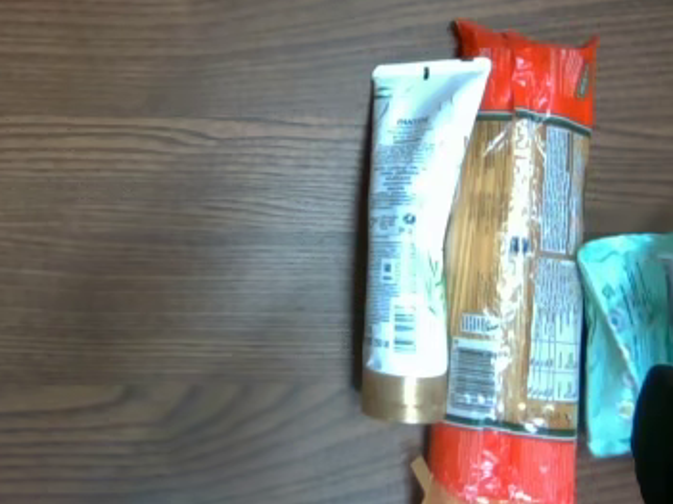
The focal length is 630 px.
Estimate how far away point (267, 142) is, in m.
0.394
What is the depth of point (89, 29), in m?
0.392
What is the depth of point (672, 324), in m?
0.369
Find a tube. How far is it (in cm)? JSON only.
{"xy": [428, 92], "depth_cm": 37.3}
